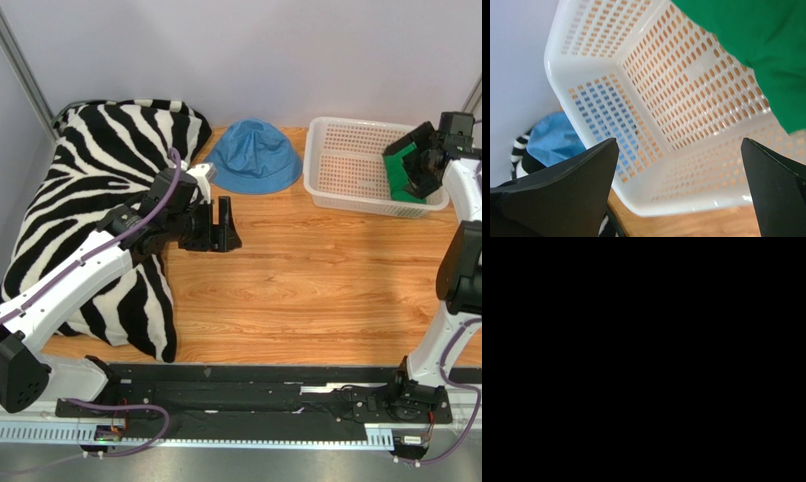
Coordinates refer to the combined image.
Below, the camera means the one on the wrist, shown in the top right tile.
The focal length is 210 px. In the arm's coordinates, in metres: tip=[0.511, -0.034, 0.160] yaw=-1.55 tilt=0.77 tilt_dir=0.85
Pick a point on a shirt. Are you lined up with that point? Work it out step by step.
Shirt: at (798, 63)
Where the gripper would land if lowered straight down: (748, 95)
Gap right in the picture ≈ 0.048 m
Gap up in the picture ≈ 0.042 m
Picture right, in the arm's axes = (cos(yaw), sin(yaw)) = (cos(-1.55), sin(-1.55)) = (0.021, -1.000)
Picture up, in the arm's axes = (-sin(yaw), cos(yaw)) = (1.000, 0.021)
Move = gap right × picture right + gap up × picture up = 0.048 × (0.021, -1.000) + 0.042 × (1.000, 0.021) = (0.043, -0.047) m
Target = tip + move = (0.511, -0.034) + (0.043, -0.047) = (0.554, -0.081) m
Distance to move = √(0.043² + (-0.047)²) = 0.064 m
Lined up (within 0.02 m)? 0.064 ≥ 0.02, so no
